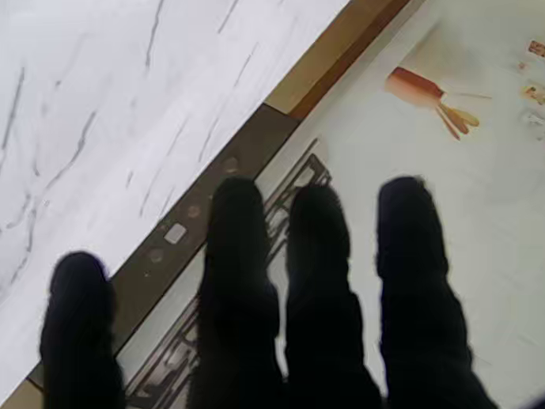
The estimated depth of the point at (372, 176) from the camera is 474 mm.
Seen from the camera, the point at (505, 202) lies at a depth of 476 mm.
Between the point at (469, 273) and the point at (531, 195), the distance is 112 mm.
